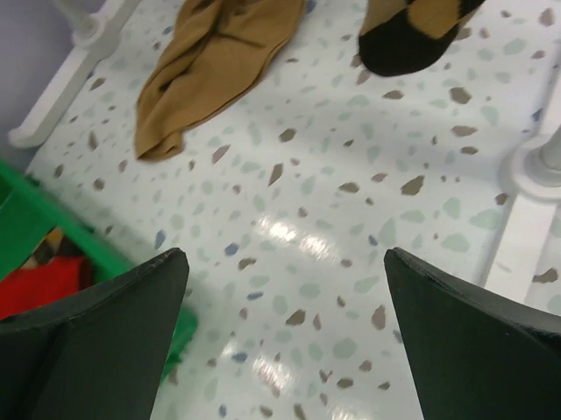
[request] closest to cam between the argyle sock at (412, 25) and the point at (494, 24)?
1: the point at (494, 24) 2: the argyle sock at (412, 25)
[reply] 2
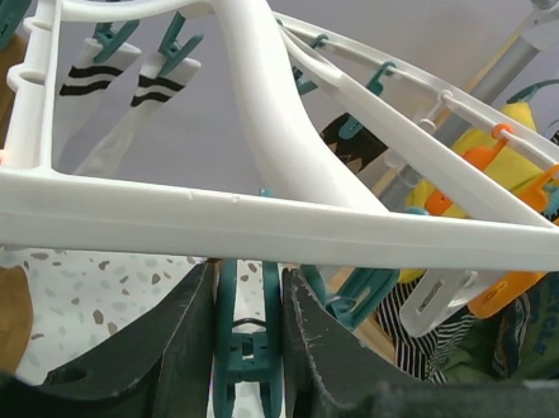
[request] closest to cam between the point at (363, 294) and the teal clip at (245, 361)?
1: the teal clip at (245, 361) 2: the point at (363, 294)
[reply] 1
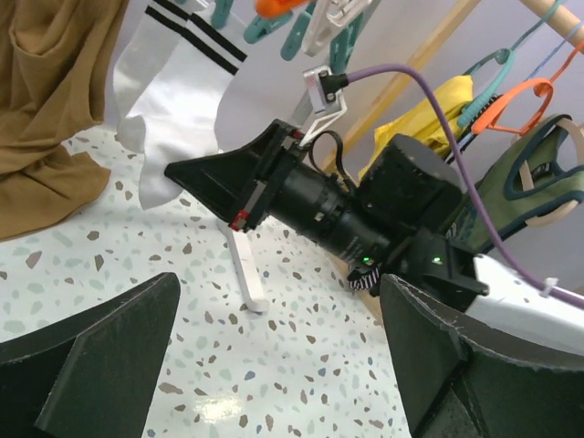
[request] closest to cam between the white bracket at (318, 91) and the point at (357, 109)?
1: the point at (357, 109) 2: the white bracket at (318, 91)
[reply] 2
